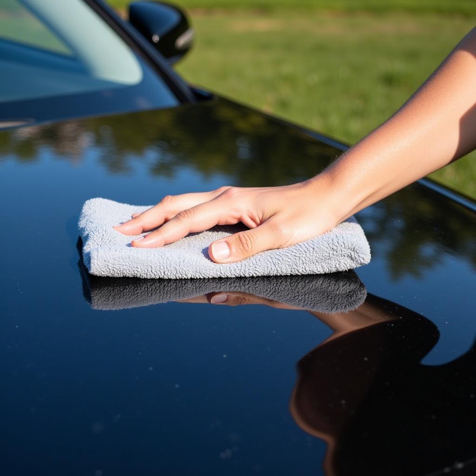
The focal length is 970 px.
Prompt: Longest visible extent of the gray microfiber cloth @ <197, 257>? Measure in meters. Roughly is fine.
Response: Around 0.22 meters.

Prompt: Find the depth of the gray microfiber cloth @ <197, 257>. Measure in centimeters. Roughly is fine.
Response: Around 74 centimeters.

